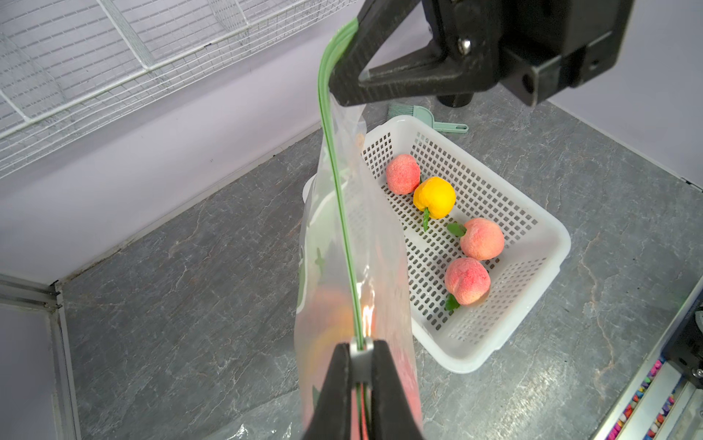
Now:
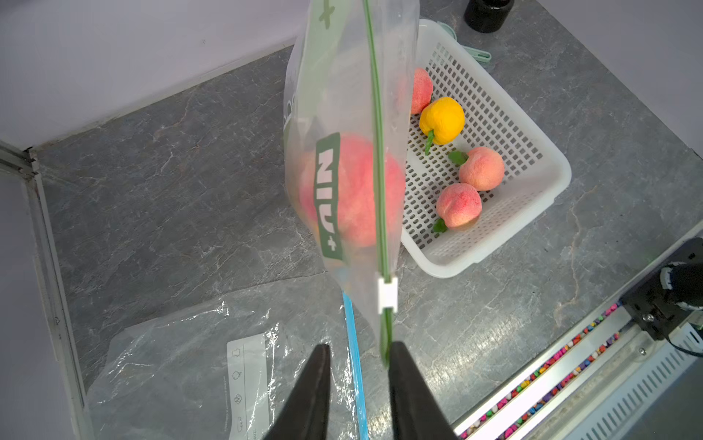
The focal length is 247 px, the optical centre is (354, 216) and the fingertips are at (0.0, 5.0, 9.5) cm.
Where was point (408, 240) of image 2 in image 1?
[420, 331]
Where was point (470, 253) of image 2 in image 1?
[489, 338]
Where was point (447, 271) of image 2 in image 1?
[469, 365]
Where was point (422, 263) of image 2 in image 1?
[439, 357]
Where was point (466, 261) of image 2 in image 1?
[486, 349]
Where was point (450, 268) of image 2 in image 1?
[471, 361]
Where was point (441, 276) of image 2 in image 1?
[464, 372]
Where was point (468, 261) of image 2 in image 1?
[489, 350]
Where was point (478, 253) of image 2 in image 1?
[497, 338]
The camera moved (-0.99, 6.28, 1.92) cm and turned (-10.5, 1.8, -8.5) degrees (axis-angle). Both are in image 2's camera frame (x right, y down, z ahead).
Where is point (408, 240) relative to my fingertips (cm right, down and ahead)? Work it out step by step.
Same point in image 1: (420, 331)
Lens distortion: small, but non-square pixels can throw off triangulation
Depth ~ 31.3 cm
Right of the camera ~ 6.8 cm
Down from the camera ~ 2.8 cm
From the fingertips = (right, down, depth) - fingertips = (6.8, 2.8, 31.3) - (0.0, 5.0, 9.5) = (6.8, -2.2, 21.8) cm
Between the fingers? no
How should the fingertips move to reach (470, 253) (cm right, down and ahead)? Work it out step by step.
Same point in image 1: (489, 338)
Lens distortion: small, but non-square pixels can throw off triangulation
Depth ~ 30.7 cm
Right of the camera ~ 14.4 cm
Down from the camera ~ 4.3 cm
From the fingertips = (right, down, depth) - fingertips = (14.4, 4.3, 30.7) - (0.0, 5.0, 9.5) = (14.4, -0.7, 21.2) cm
Between the fingers? no
